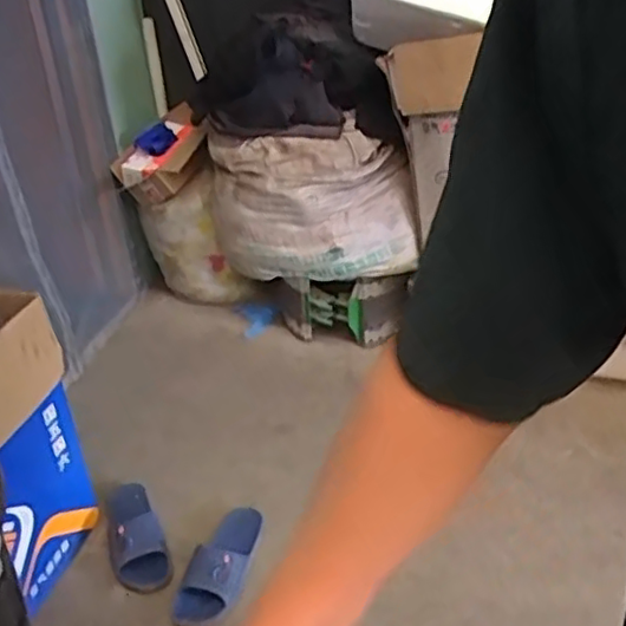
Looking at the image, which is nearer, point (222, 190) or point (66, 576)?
point (66, 576)

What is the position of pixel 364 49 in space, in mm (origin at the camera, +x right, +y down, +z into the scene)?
(114, -586, 1588)

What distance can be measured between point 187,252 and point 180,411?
0.408 metres

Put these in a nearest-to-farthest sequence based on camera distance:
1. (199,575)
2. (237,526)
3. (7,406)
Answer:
(7,406) < (199,575) < (237,526)

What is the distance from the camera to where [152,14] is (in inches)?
71.72

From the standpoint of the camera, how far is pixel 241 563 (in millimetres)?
1328

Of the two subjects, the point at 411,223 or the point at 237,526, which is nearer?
the point at 237,526

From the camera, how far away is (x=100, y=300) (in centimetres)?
185.8

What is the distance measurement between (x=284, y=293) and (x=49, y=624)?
95.9 cm

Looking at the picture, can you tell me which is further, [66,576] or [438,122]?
[438,122]

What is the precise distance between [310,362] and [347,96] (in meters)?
0.652

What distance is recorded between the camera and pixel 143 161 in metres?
1.792

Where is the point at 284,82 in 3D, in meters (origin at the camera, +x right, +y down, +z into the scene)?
(-0.063, -0.500, 1.554)

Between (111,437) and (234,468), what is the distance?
28.9 cm

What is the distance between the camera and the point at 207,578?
1.285m

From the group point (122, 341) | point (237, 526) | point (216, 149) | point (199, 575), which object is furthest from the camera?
point (122, 341)

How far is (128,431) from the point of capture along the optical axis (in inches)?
65.61

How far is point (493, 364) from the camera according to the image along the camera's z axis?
0.364 meters

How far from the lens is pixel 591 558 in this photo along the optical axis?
1.338 metres

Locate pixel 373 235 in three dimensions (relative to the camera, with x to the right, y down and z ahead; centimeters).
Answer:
(14.2, -18.0, 168.0)

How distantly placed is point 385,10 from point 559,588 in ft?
3.860

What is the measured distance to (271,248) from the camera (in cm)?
170.2

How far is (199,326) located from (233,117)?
63.1 cm
